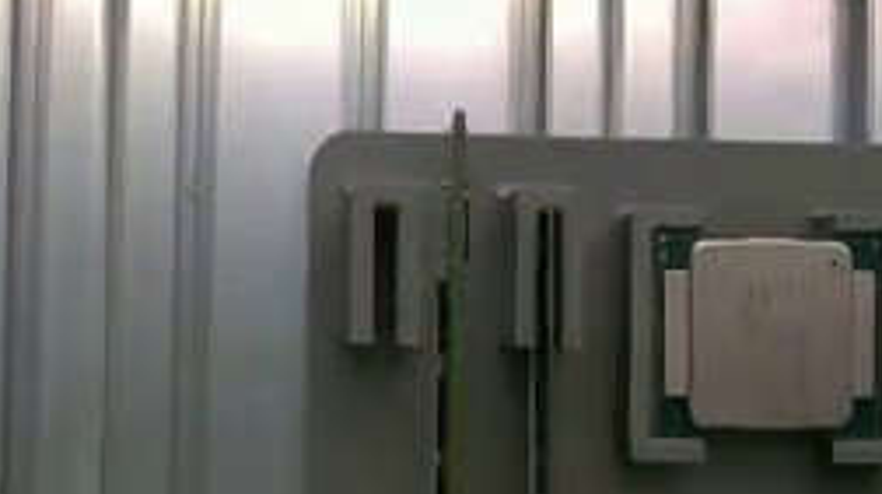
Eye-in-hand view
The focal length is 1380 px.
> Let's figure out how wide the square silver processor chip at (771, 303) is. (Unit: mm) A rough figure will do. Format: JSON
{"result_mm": 37}
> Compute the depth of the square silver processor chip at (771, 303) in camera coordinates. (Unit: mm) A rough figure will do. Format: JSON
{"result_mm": 312}
